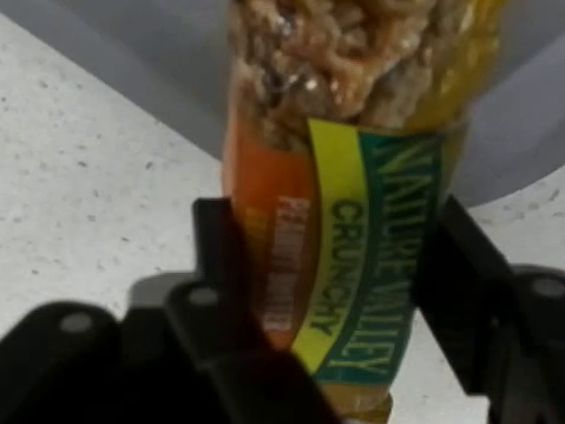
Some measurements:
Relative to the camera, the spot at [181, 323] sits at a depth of 119 mm.
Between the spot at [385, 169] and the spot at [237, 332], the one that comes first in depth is the spot at [237, 332].
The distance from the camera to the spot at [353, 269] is 156 mm.
